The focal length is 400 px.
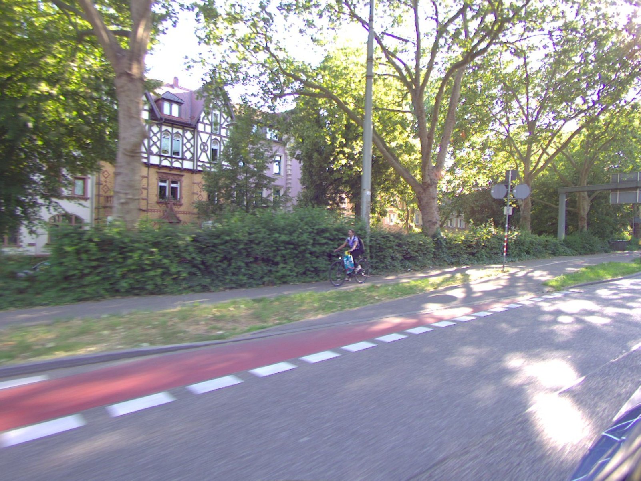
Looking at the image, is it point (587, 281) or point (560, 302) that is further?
point (587, 281)

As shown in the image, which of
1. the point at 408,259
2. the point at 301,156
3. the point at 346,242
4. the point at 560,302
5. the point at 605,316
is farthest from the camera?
the point at 301,156

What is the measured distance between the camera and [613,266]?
18254 mm

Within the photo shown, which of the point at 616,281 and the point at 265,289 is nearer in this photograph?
the point at 265,289

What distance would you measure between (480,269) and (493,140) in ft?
64.8

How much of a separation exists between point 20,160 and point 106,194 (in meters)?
14.5

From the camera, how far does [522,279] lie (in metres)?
13.2

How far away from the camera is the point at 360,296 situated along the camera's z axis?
30.5 feet

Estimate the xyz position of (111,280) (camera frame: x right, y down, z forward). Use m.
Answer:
(-4.38, 0.80, 8.10)

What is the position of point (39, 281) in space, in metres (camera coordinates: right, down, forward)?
(-5.73, 0.81, 7.76)

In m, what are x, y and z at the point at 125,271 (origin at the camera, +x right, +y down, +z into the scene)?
(-4.22, 0.65, 8.35)

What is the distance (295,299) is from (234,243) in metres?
2.63

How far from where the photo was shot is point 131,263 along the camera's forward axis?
27.6 feet

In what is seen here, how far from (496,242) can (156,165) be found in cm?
2662

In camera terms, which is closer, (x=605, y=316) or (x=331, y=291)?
(x=605, y=316)

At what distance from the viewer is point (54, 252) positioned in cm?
777

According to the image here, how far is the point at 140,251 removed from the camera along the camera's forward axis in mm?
8261

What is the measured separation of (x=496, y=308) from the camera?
849 cm

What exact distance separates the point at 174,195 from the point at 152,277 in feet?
92.5

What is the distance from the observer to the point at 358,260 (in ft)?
38.0

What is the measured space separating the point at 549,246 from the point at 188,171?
28.6 metres

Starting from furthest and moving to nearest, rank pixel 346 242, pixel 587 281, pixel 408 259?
1. pixel 408 259
2. pixel 587 281
3. pixel 346 242

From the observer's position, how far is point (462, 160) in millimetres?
34707
